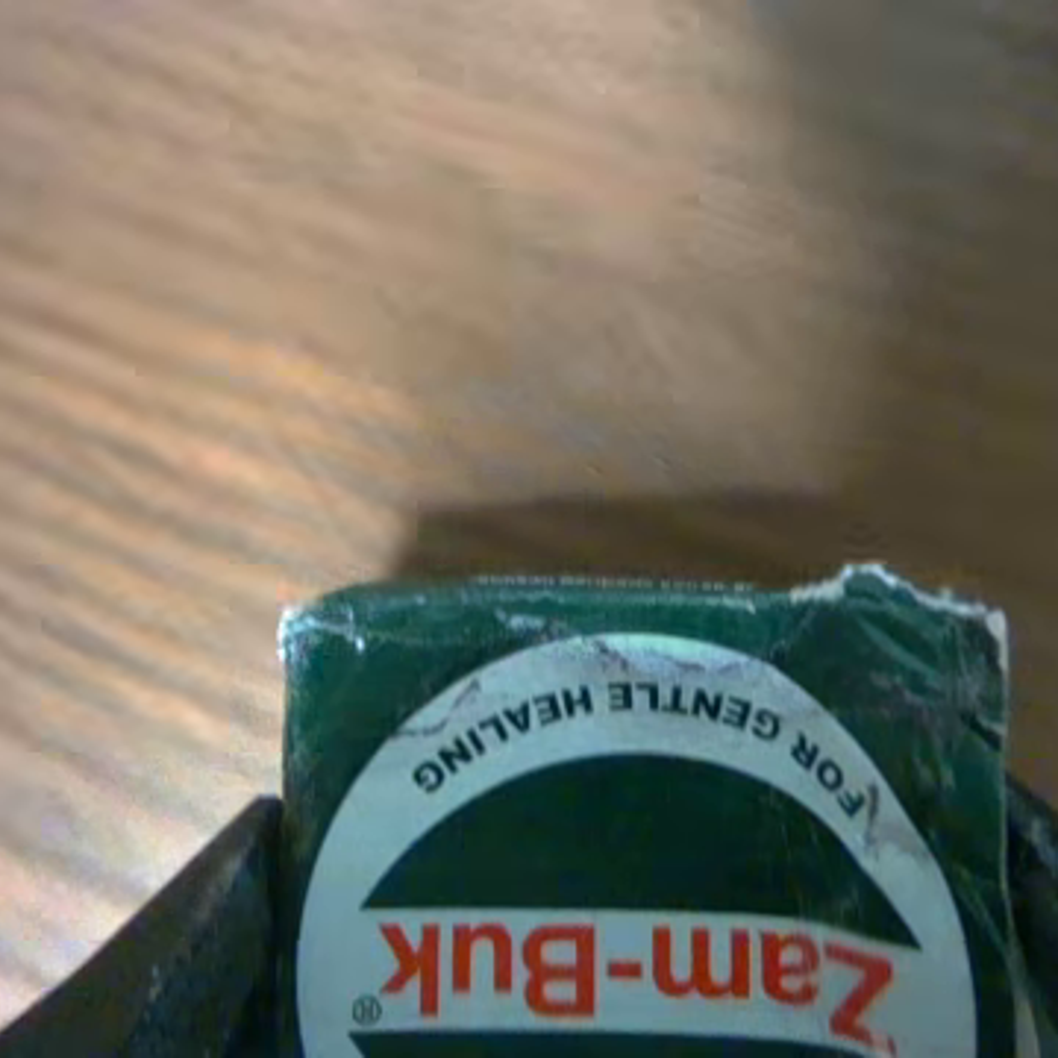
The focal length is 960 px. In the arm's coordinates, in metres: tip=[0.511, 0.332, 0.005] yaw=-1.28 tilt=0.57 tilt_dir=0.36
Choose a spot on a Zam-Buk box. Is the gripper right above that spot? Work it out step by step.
Zam-Buk box: at (650, 853)
Spot straight below the gripper: (595, 875)
Gap right in the image ≈ 0.005 m
Gap up in the image ≈ 0.008 m
Image right, in the arm's axes = (cos(yaw), sin(yaw)) = (cos(-1.28), sin(-1.28)) = (0.287, -0.958)
Image up, in the arm's axes = (-sin(yaw), cos(yaw)) = (0.958, 0.287)
Move = gap right × image right + gap up × image up = 0.005 × (0.287, -0.958) + 0.008 × (0.958, 0.287) = (0.009, -0.002) m
Target = tip + move = (0.511, 0.332) + (0.009, -0.002) = (0.520, 0.330) m
Length of the move = √(0.009² + (-0.002)²) = 0.009 m
Lined up (within 0.02 m)? 0.009 < 0.02, so yes
